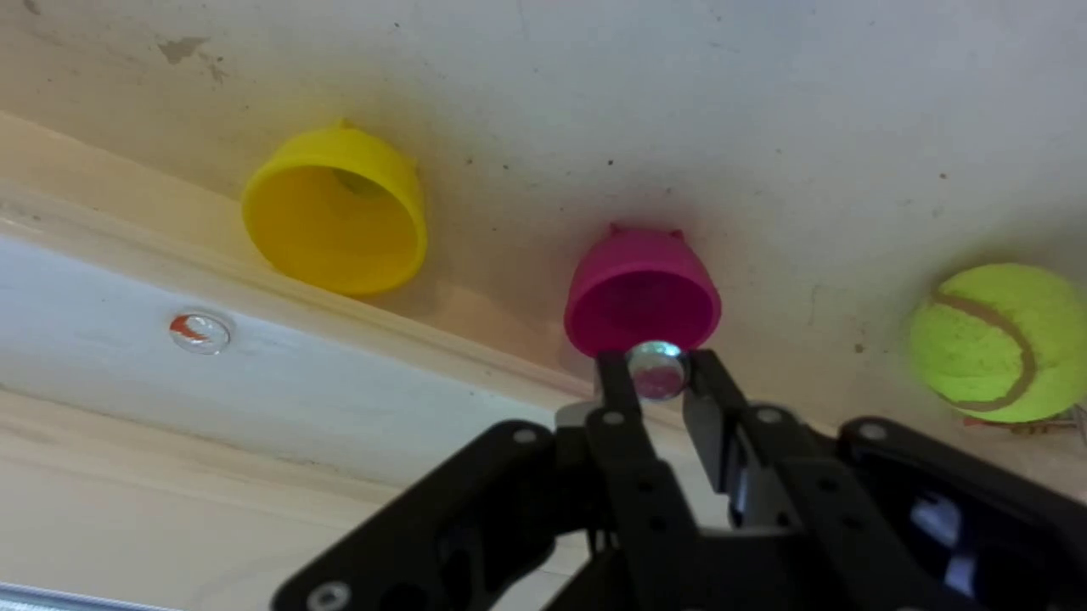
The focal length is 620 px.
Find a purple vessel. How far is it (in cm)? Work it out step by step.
Position in the image: (634, 254)
Opposite edges: (568, 292), (712, 283)
Apparent span = √((712 - 568)² + (292 - 283)²) = 144 px
Real span ≈ 5.1 cm
Depth = focal length · real span / apparent span = 620 · 5.1 / 144 = 22.0 cm
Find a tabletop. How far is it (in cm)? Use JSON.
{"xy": [816, 136], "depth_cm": 21.8}
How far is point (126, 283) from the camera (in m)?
0.171
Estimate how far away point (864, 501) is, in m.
0.094
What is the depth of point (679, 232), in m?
0.248
